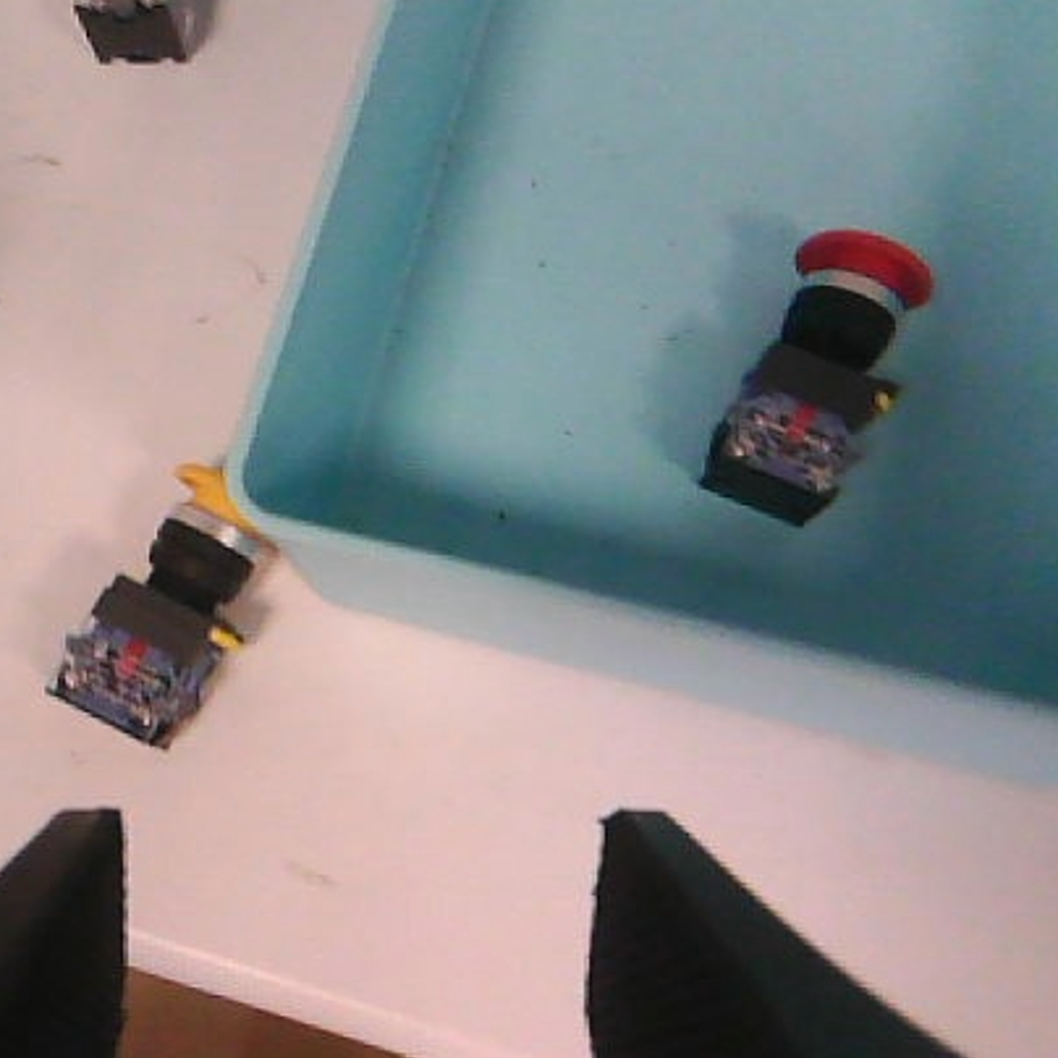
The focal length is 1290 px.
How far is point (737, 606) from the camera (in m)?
0.38
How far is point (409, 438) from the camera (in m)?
0.40
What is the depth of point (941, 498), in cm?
38.8
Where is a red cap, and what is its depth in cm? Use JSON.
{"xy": [868, 255], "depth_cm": 36.9}
